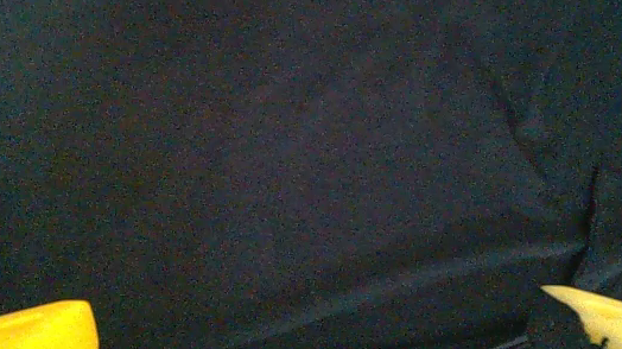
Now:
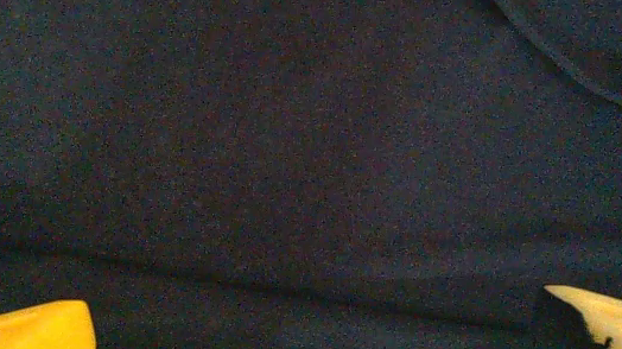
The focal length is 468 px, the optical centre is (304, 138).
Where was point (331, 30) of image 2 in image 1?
[153, 157]
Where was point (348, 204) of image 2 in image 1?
[201, 291]
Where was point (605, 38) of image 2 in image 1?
[394, 96]
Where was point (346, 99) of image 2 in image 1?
[178, 207]
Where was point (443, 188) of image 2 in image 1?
[282, 254]
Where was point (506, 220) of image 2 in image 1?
[345, 265]
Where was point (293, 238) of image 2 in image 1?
[159, 331]
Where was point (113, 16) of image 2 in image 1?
out of view
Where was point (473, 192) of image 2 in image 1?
[310, 251]
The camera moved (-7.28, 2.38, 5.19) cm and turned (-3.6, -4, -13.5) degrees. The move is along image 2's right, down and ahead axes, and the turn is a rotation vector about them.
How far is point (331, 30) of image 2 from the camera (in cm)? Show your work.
Match in image 1: (153, 157)
Lens distortion: small
Corrected for the turn = (153, 157) rotated by (3.6, 4, 13.5) degrees = (191, 96)
Shift in x = 191 - 331 = -140 px
Pixels from centre = 191 - 304 = -113 px
Depth = (focal length × move right - pixels from centre × move ahead) / shift = (468 × (-7.28) - (-113) × 5.19) / (-140) = (-3407.04 - (-586.47)) / (-140) = -2820.57 / (-140) = 20.1 cm
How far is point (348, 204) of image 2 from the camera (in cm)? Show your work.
Match in image 1: (201, 291)
Lens distortion: small
Corrected for the turn = (201, 291) rotated by (3.6, 4, 13.5) degrees = (208, 234)
Shift in x = 208 - 348 = -140 px
Pixels from centre = 208 - 304 = -96 px
Depth = (focal length × move right - pixels from centre × move ahead) / shift = (468 × (-7.28) - (-96) × 5.19) / (-140) = (-3407.04 - (-498.24)) / (-140) = -2908.8 / (-140) = 20.8 cm
